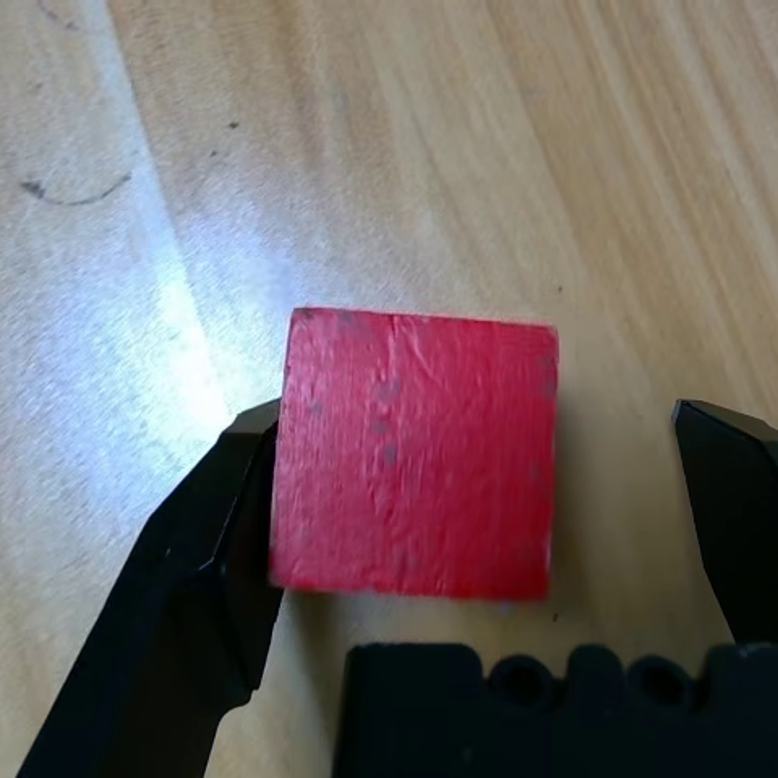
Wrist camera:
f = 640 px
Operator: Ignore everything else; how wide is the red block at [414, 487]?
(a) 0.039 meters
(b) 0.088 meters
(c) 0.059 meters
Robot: a
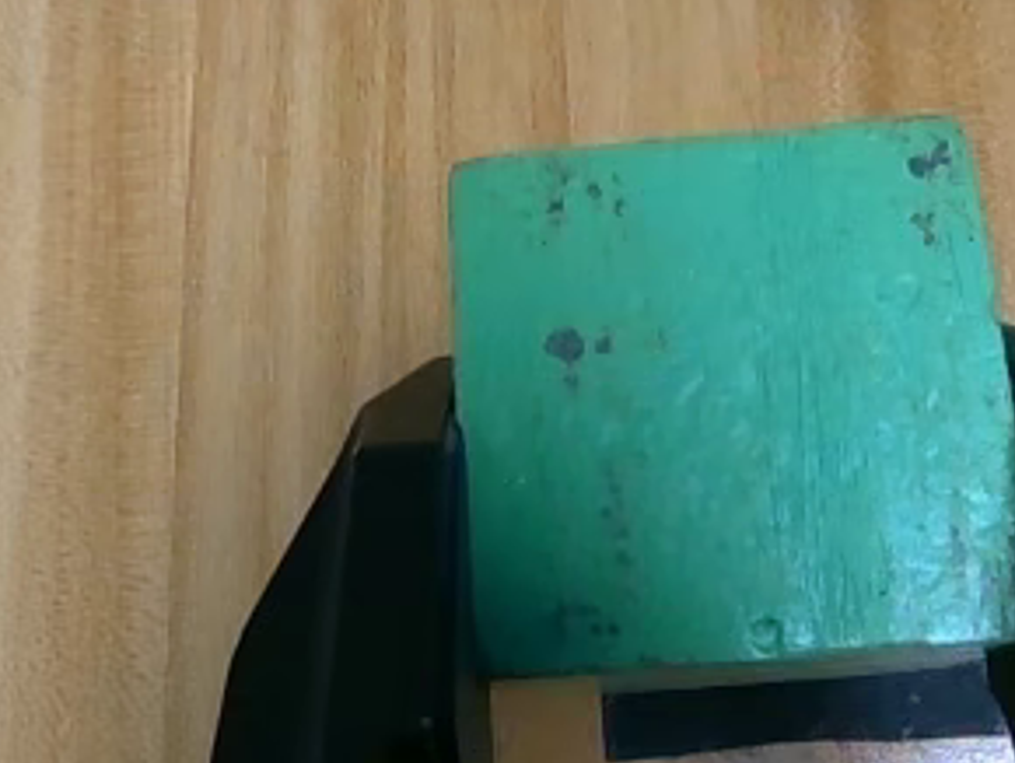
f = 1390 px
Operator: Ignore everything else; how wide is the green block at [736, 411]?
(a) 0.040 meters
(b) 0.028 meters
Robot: a
